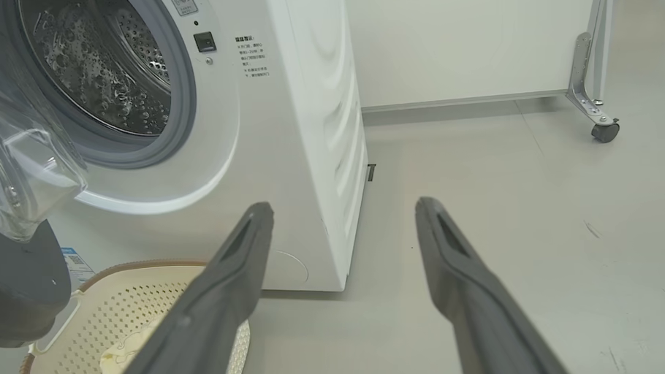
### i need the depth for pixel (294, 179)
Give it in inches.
Roughly 19.5 inches.

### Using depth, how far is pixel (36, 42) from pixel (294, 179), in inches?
Approximately 17.9 inches.

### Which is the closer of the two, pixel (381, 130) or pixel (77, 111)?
That's pixel (77, 111).

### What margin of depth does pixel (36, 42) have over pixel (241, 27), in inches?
Roughly 6.5 inches.

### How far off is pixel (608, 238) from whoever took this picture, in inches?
Looks like 25.7 inches.

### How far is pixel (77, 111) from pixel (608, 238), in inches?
Estimated: 37.0 inches.

